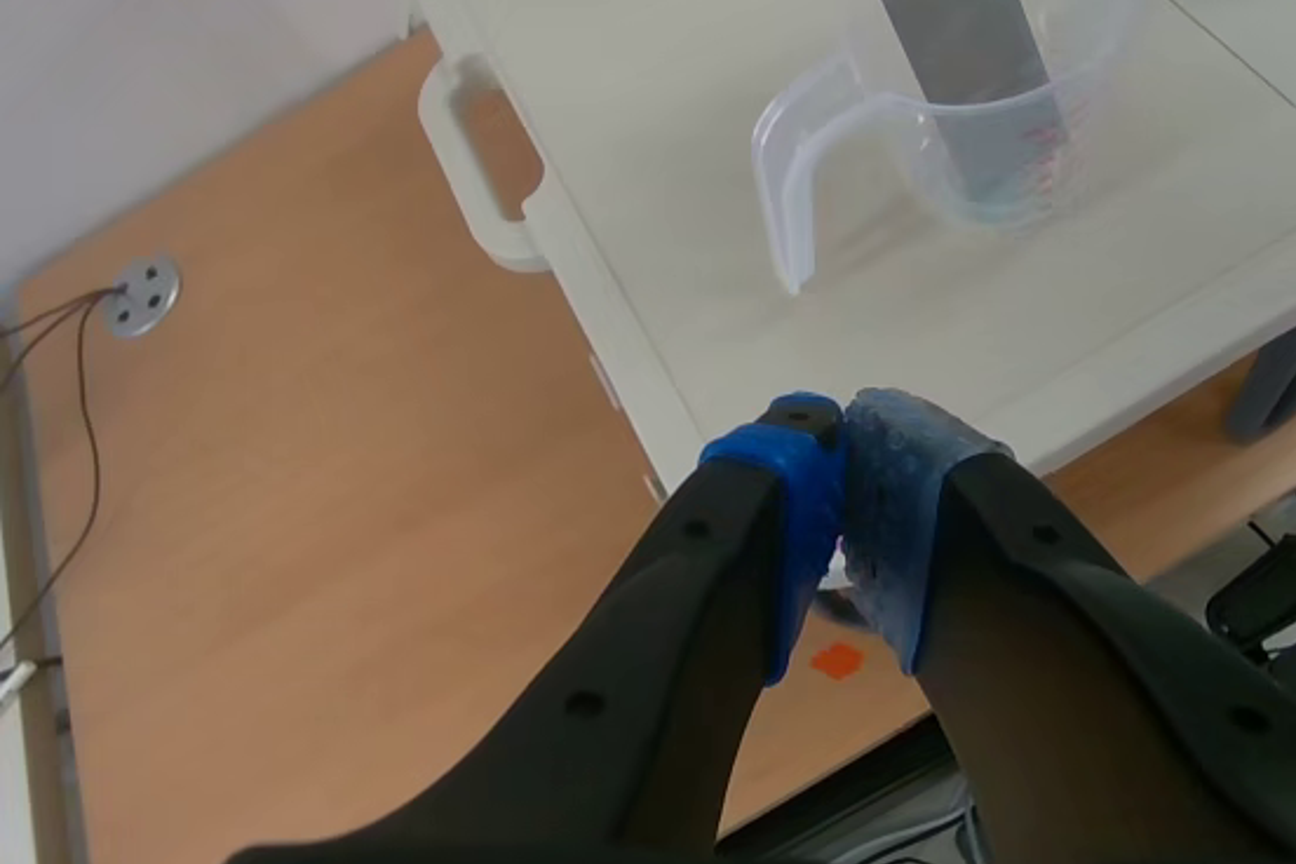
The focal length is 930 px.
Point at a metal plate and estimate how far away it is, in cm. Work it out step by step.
Location: (149, 282)
Endpoints: (110, 328), (173, 265)
Size in pixels = √((173 - 110)² + (328 - 265)²) = 89 px
Real size ≈ 7.2 cm
Depth = focal length × real size / size in pixels = 930 × 7.2 / 89 = 75.2 cm
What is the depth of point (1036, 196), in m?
0.34
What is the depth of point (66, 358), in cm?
75.1
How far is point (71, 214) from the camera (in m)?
0.78
